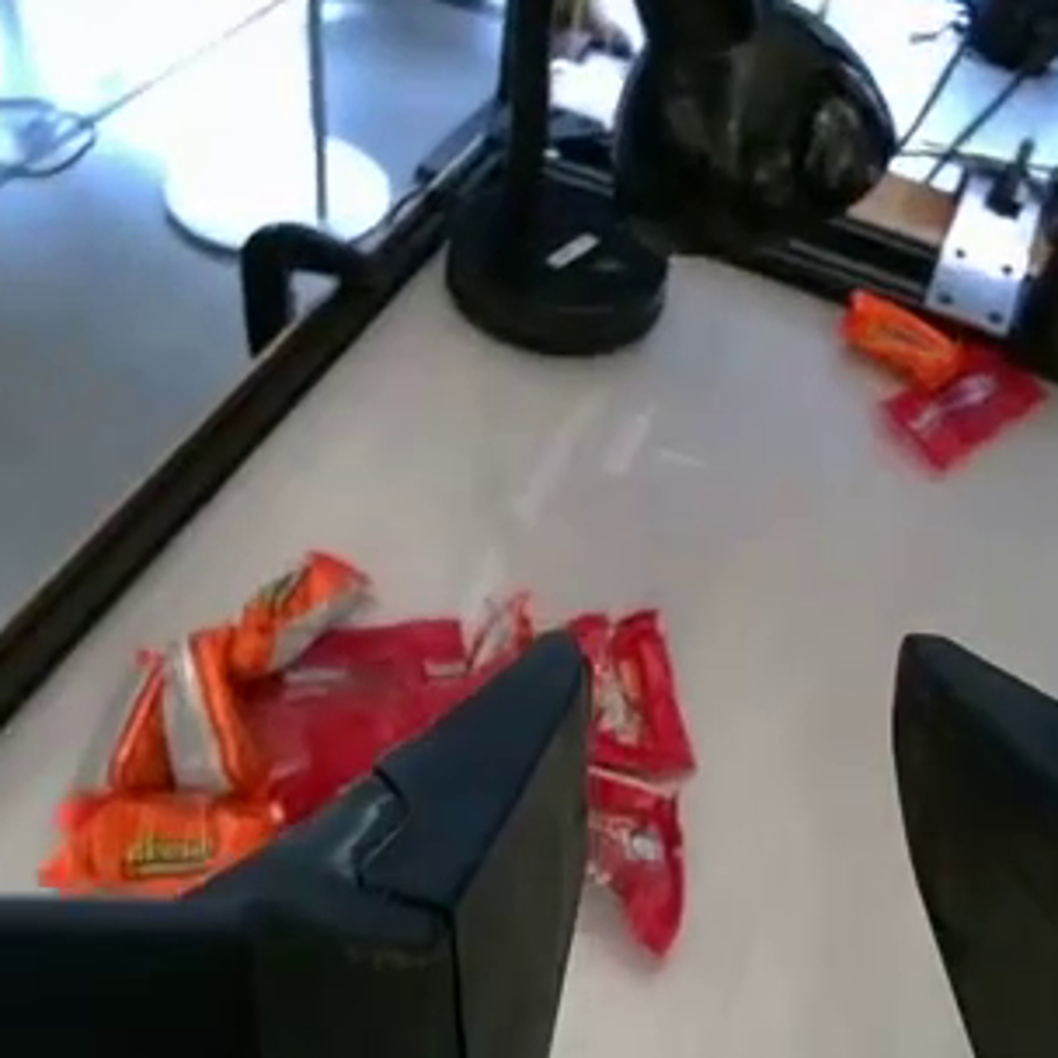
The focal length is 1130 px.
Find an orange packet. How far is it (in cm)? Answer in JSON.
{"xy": [885, 328], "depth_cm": 65.2}
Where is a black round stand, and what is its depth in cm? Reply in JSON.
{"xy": [551, 273], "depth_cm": 62.7}
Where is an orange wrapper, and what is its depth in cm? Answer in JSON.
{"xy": [304, 603], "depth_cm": 45.9}
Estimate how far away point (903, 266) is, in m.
0.714
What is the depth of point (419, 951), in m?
0.055
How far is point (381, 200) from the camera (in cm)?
222.2
